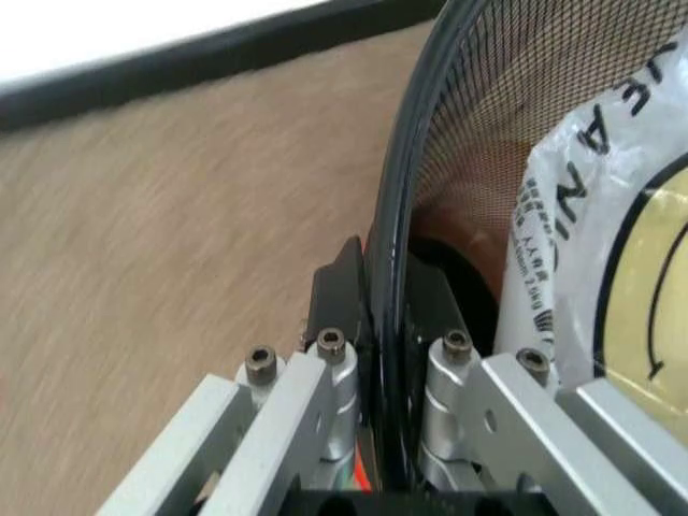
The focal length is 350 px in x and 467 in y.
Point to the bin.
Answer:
(452, 161)

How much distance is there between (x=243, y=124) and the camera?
36.7cm

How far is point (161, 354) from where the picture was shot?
0.332m

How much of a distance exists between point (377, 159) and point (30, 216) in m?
0.347

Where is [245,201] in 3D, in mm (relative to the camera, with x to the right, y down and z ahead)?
(-100, -47, 364)

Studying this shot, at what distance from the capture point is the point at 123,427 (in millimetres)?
321

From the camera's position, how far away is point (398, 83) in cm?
39.4

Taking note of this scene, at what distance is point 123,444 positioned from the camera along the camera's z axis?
0.320 meters

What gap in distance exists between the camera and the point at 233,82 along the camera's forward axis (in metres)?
0.363

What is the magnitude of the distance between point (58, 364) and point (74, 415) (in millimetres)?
38

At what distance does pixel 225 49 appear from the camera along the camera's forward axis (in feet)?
1.072

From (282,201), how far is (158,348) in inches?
6.38

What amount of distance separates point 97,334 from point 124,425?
0.069m

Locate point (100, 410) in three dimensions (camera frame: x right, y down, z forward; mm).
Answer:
(-223, 103, 320)

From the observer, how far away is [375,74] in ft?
1.280
